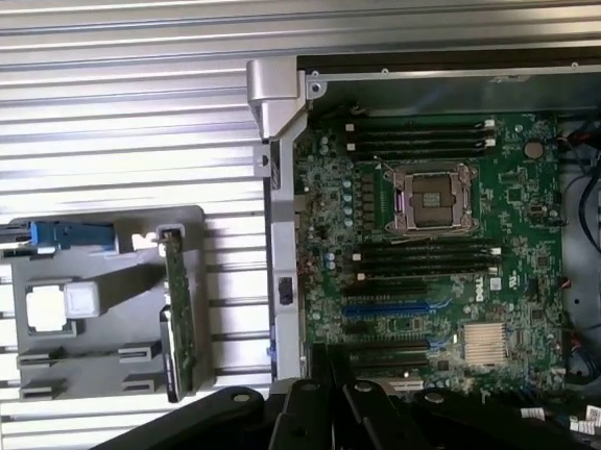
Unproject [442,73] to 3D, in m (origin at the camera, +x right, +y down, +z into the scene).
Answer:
(0.102, -0.109, 0.297)

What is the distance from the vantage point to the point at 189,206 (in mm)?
459

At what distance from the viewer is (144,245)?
1.492ft

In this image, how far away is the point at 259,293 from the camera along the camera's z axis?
465 mm

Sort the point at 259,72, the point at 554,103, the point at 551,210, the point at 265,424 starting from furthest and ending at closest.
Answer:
1. the point at 551,210
2. the point at 554,103
3. the point at 259,72
4. the point at 265,424

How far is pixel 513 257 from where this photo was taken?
1.469ft

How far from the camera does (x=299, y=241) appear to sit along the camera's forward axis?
0.435 metres

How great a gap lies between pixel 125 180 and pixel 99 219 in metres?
0.051

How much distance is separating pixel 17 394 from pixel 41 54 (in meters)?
0.388

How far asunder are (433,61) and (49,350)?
18.73 inches

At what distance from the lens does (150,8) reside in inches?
18.21

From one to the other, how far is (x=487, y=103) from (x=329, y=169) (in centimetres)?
17.0

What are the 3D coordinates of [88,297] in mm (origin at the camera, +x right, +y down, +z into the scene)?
(-166, 57, 318)

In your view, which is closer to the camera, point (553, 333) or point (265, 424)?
point (265, 424)

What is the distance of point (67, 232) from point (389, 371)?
0.343m

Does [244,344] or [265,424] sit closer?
[265,424]

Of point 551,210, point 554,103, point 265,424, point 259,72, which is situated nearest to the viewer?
point 265,424

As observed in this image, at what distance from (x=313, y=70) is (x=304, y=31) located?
0.201 metres

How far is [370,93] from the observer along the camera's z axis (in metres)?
0.347

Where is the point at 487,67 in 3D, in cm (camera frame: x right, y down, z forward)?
(13.5, -11.4, 29.7)

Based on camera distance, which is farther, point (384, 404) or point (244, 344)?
point (244, 344)

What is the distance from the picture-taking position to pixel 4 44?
0.461 m

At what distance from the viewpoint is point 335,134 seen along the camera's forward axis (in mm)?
441
